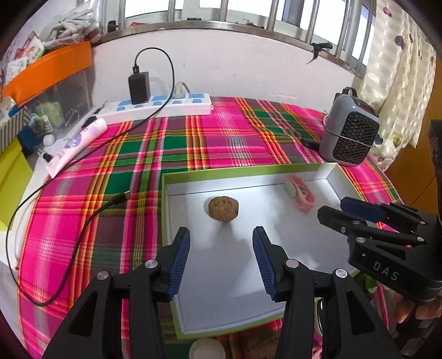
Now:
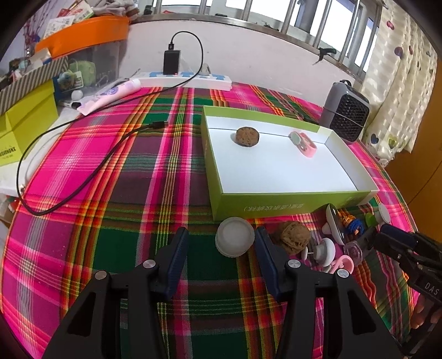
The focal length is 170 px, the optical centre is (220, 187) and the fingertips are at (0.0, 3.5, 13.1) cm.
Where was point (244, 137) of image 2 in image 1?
[219, 212]
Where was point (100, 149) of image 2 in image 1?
[68, 234]
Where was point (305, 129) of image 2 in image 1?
[302, 171]
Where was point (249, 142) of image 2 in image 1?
[226, 216]
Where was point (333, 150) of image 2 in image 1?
[335, 186]
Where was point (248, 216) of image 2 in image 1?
[220, 333]
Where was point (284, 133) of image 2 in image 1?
[276, 181]
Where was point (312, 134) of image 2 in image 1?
[311, 173]
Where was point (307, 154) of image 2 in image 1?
[304, 209]
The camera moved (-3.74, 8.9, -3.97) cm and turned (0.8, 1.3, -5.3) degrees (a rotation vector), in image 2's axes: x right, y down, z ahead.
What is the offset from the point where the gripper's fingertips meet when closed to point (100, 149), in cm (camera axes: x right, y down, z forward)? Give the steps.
Match in image 1: (68, 234)
Lens distortion: too large to triangulate
Estimated depth ≈ 17.0 cm
Right of the camera ≈ -15.1 cm
Down from the camera ≈ -4.8 cm
Offset = (right, down, depth) - fingertips = (-15.1, -4.8, 17.0) - (0.0, 3.5, 13.1) = (-15.1, -8.3, 3.9) cm
Between the fingers? no
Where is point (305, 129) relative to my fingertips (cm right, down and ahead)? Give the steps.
Match in image 1: (302, 171)
Lens distortion: too large to triangulate
Estimated depth ≈ 24.9 cm
Right of the camera ≈ 14.2 cm
Down from the camera ≈ -9.8 cm
Offset = (right, down, depth) - fingertips = (14.2, -9.8, 24.9) - (0.0, 3.5, 13.1) = (14.2, -13.3, 11.8) cm
Between the fingers? no
